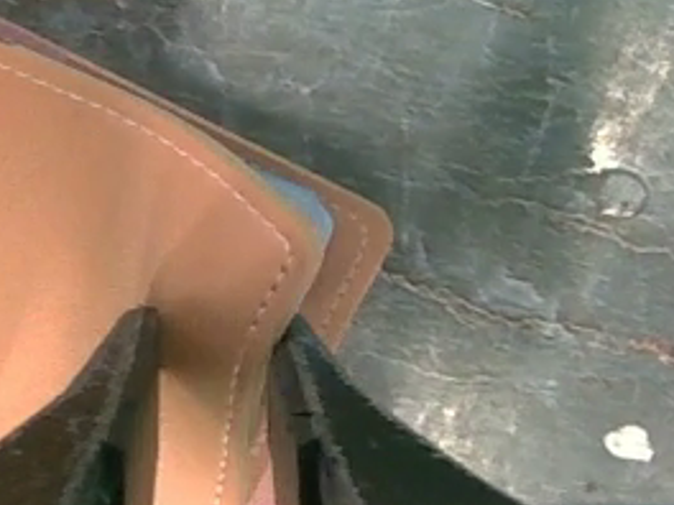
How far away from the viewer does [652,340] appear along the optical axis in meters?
0.158

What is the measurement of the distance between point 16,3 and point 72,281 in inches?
1.82

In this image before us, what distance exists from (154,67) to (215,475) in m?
0.063

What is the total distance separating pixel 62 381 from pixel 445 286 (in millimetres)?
61

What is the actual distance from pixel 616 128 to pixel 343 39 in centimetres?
4.1

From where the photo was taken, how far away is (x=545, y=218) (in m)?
0.154

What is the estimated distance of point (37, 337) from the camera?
0.492 ft

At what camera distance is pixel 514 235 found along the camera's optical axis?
0.509 feet

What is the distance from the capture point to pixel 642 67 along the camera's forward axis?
0.144m

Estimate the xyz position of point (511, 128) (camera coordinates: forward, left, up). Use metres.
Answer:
(0.150, -0.025, 0.018)

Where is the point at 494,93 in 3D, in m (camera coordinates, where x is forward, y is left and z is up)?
(0.148, -0.023, 0.023)

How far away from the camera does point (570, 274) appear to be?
156mm

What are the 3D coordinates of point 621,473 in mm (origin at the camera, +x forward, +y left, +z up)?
(166, -45, -35)

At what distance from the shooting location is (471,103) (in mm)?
149

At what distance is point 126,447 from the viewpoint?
111mm

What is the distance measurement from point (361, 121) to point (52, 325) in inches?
2.21

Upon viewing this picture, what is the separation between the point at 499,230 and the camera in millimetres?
155
